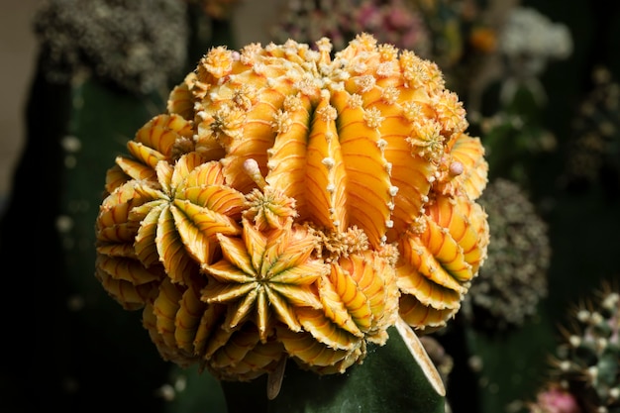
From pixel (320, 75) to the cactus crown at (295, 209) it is 2.5 centimetres.
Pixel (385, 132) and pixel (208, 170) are 3.2 centimetres apart.
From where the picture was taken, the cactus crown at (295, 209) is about 22.1 centimetres away.
